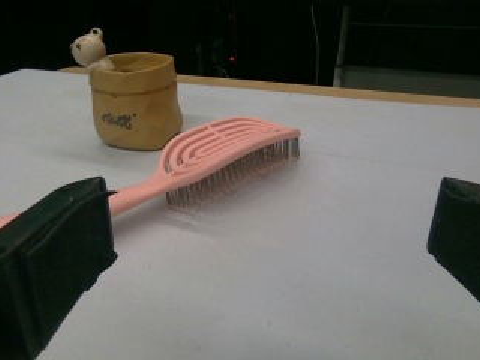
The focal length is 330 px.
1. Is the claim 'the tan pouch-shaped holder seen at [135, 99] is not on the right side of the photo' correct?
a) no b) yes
b
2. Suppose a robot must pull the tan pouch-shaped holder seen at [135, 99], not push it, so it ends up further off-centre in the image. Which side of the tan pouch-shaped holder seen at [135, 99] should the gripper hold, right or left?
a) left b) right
a
